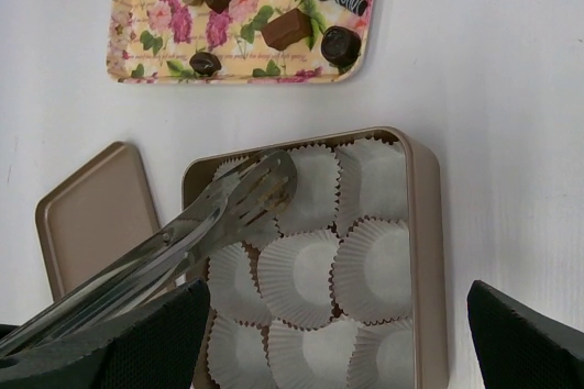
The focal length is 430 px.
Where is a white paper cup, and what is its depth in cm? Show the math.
Location: (373, 264)
Edge pixels: (371, 220), (371, 323)
Size in pixels = 323 - 220 = 103 px
Physical size ~ 6.9 cm
Depth = focal length * physical size / size in pixels = 430 * 6.9 / 103 = 28.8 cm
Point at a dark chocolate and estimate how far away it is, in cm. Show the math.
Location: (341, 44)
Edge pixels: (323, 41), (359, 53)
Size in pixels = sqrt((359 - 323)**2 + (53 - 41)**2) = 38 px
Physical size ~ 2.8 cm
Depth = focal length * physical size / size in pixels = 430 * 2.8 / 38 = 31.7 cm
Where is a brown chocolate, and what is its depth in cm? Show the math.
Location: (290, 28)
Edge pixels: (265, 41), (309, 18)
Size in pixels = sqrt((309 - 265)**2 + (41 - 18)**2) = 50 px
Physical size ~ 3.8 cm
Depth = focal length * physical size / size in pixels = 430 * 3.8 / 50 = 32.7 cm
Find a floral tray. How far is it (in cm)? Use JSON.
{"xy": [156, 33], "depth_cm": 41.5}
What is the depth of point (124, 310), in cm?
20.6
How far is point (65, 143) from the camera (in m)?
0.49
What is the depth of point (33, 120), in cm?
52.8
